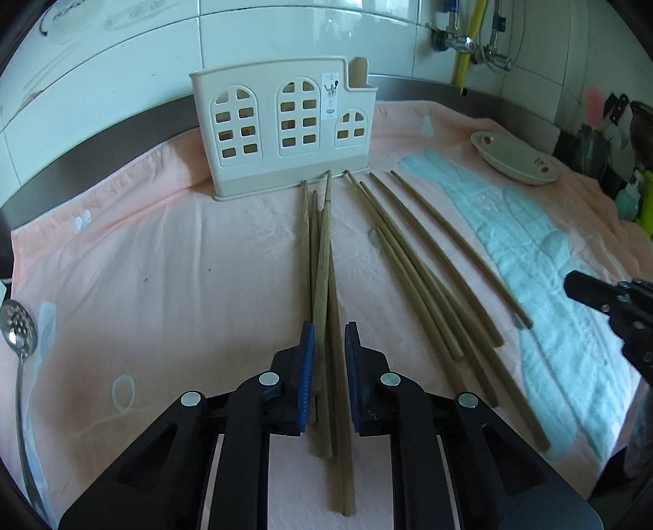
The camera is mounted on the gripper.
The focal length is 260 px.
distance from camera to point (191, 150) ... 24.3 cm
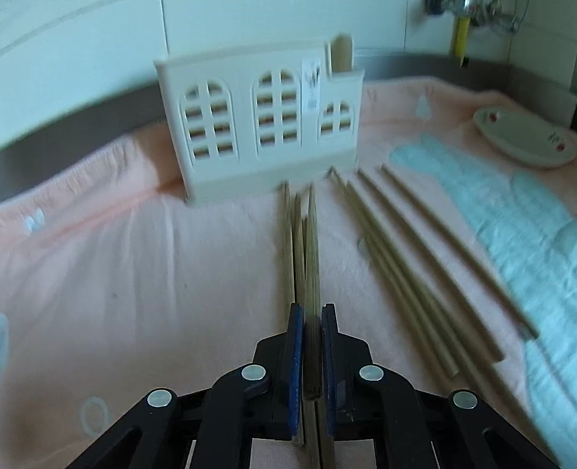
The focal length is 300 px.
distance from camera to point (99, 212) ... 27.7 cm
